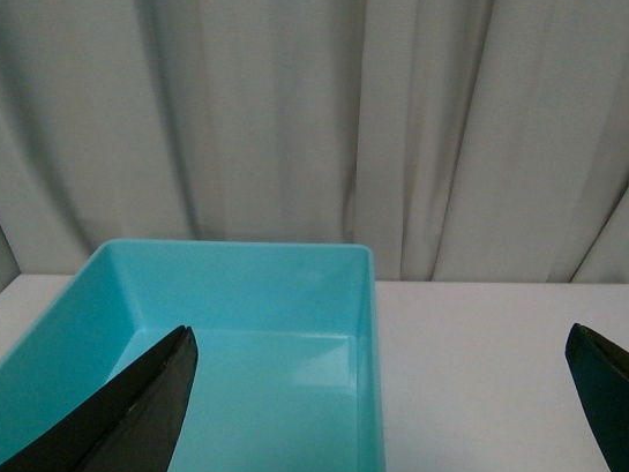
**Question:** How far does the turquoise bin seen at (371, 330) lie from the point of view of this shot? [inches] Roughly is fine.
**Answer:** 12in

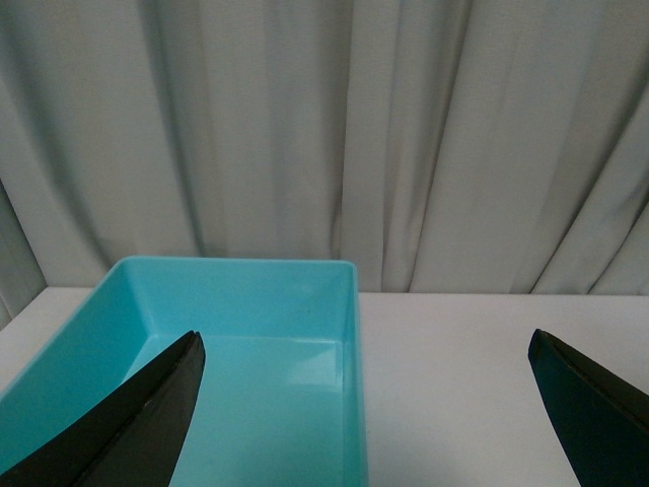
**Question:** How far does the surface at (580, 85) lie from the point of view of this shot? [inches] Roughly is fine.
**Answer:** 15in

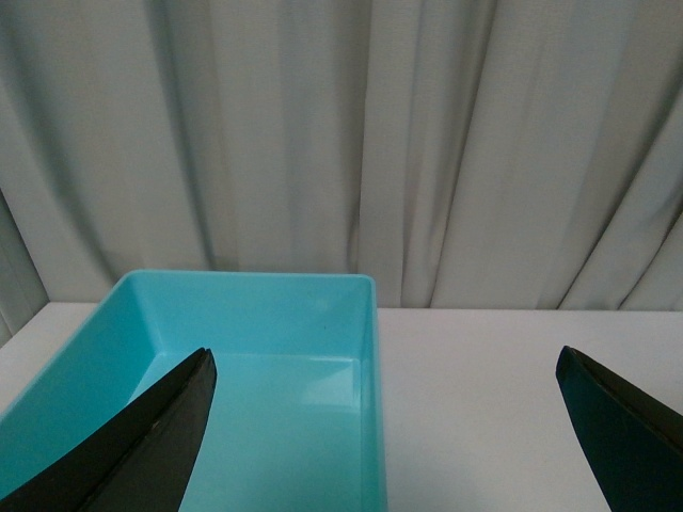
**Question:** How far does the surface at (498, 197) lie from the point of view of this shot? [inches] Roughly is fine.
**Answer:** 17in

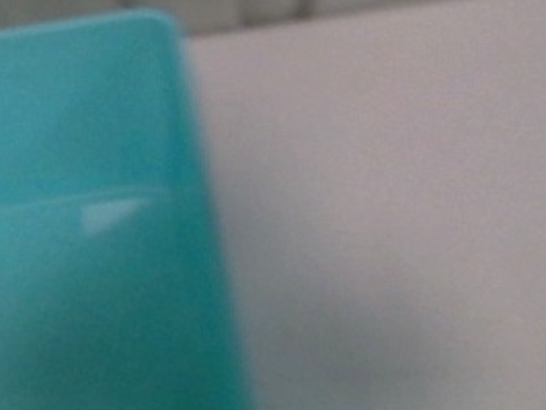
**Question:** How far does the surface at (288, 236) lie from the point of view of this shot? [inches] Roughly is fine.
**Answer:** 15in

